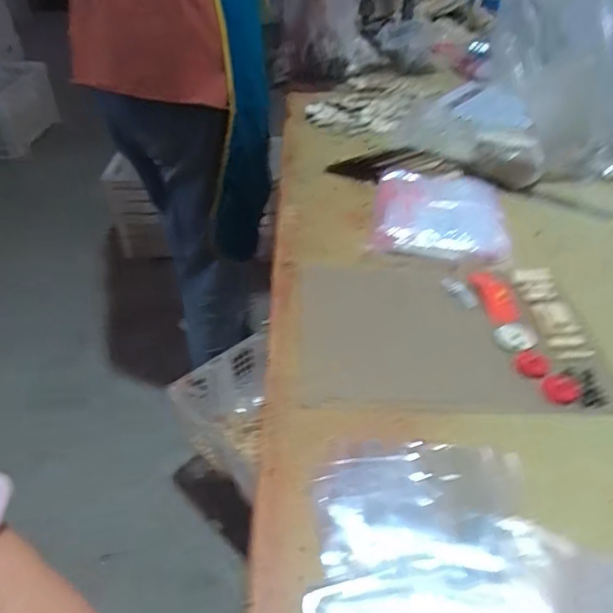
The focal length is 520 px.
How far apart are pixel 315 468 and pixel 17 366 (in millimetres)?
1620

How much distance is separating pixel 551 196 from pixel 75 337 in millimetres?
1820

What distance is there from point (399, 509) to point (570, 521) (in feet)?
0.383

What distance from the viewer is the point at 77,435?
1443 mm

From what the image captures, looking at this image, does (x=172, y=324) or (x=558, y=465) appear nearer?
(x=558, y=465)

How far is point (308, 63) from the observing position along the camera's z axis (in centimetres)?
149.2

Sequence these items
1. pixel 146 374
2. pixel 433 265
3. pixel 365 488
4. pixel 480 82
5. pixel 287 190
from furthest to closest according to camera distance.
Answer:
pixel 146 374, pixel 480 82, pixel 287 190, pixel 433 265, pixel 365 488

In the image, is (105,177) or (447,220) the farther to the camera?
(105,177)

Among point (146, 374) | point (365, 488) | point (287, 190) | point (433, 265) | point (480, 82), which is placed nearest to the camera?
point (365, 488)

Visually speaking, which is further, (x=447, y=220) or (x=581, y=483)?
(x=447, y=220)

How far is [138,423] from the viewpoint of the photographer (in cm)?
145.8

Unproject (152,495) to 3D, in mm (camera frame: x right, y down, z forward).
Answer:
(-392, 483, 1336)

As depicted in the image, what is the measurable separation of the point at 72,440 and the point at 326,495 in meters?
1.273

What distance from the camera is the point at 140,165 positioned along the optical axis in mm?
1057

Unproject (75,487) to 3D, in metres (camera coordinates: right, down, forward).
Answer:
(-0.604, 0.474, 1.368)

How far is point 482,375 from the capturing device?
48.0cm

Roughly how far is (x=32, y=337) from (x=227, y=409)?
1219 mm

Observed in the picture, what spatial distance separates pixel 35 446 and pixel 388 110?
125.7cm

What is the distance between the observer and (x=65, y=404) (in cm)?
149.7

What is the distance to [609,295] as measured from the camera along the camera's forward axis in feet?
1.793

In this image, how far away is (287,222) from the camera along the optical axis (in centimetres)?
72.5

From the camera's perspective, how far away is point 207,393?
1155 millimetres

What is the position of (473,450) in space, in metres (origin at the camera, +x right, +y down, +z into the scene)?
(0.130, 0.113, 0.408)
